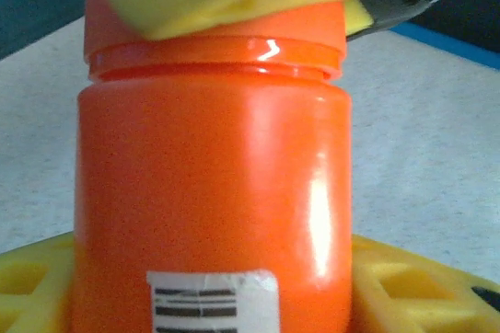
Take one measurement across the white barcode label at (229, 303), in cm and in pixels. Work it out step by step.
True size ~ 1.8 cm
Edges: (152, 303), (278, 303)
Size in the image = 278 - 152 = 126 px
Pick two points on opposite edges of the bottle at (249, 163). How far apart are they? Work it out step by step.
True size ~ 4.6 cm
Edges: (77, 158), (350, 166)
Size in the image = sqrt((350 - 77)**2 + (166 - 158)**2) = 273 px
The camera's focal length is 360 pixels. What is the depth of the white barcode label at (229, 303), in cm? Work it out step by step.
Distance = focal length * true size / size in the image = 360 * 1.8 / 126 = 5.1 cm
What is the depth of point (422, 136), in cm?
41.8
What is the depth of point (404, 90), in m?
0.47
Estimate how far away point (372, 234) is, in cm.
33.1
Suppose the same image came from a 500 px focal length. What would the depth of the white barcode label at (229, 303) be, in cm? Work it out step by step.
Distance = focal length * true size / size in the image = 500 * 1.8 / 126 = 7.1 cm
